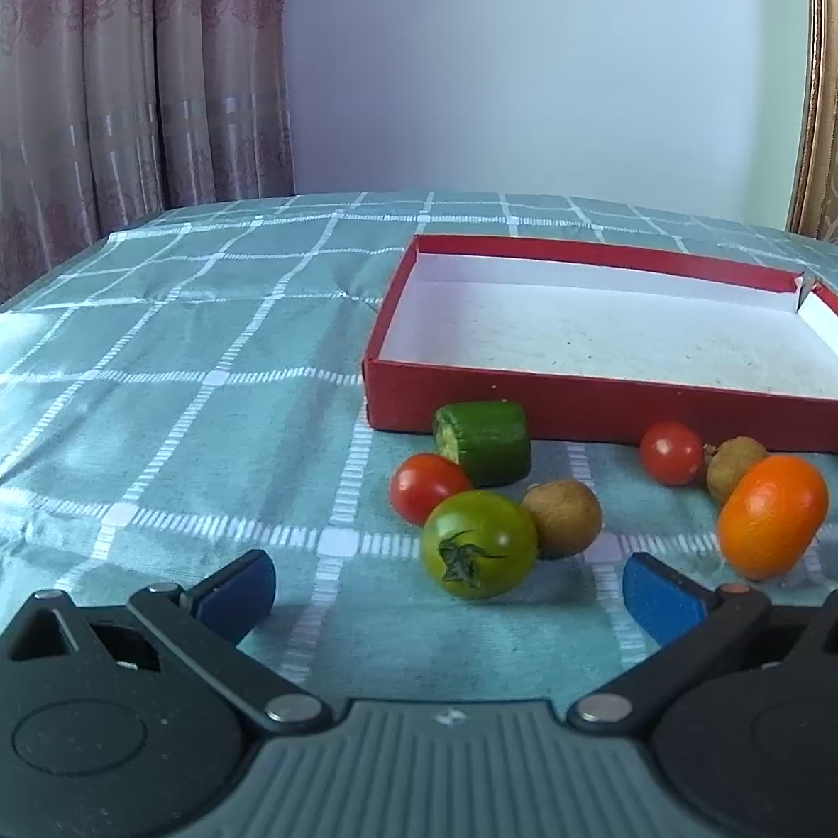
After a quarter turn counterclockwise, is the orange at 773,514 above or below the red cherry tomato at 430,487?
Above.
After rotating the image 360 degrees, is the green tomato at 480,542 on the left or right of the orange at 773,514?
Left.
